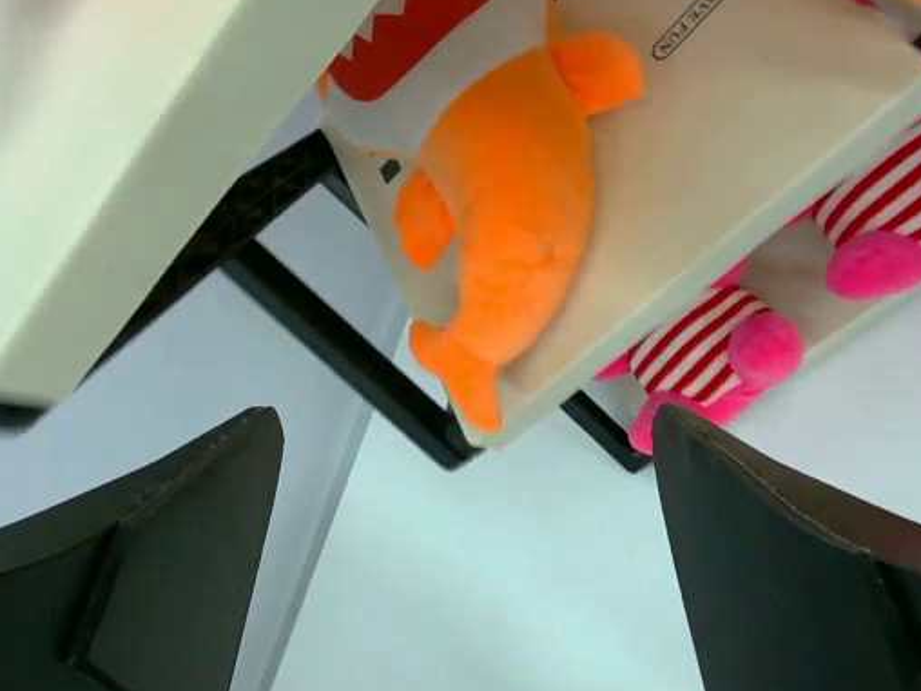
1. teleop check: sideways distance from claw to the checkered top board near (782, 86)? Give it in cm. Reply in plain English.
It comes to 11.7 cm right.
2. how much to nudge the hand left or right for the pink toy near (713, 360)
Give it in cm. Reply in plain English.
14.2 cm right, more or less.
